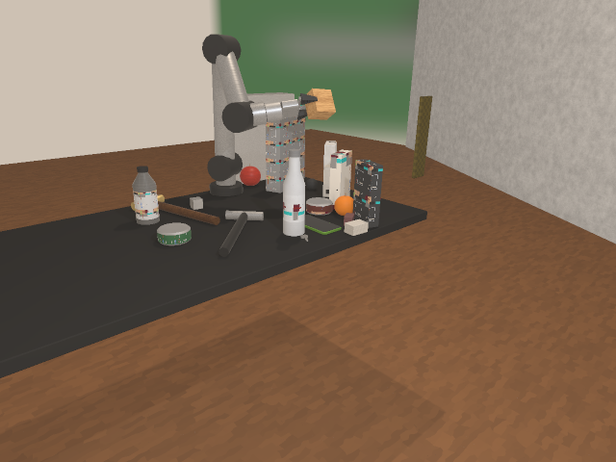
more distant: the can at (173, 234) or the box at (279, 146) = The box.
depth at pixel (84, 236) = 4.0 ft.
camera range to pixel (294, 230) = 4.1 ft.
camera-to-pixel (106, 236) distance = 4.0 ft.
